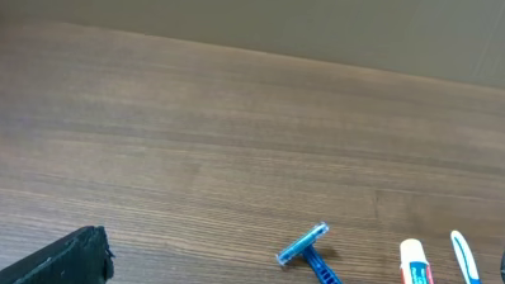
> In the wrist camera image, what side-to-side and up-down translation aligns the tool tip with the toothbrush at (x=466, y=260)? A rough figure will do. Don't use digits.
right: twelve centimetres; down: seventeen centimetres
> How much farther forward along the approach axis is the toothbrush at (x=466, y=260) than the fingertips? A rough figure will do. Don't use digits.
sixteen centimetres
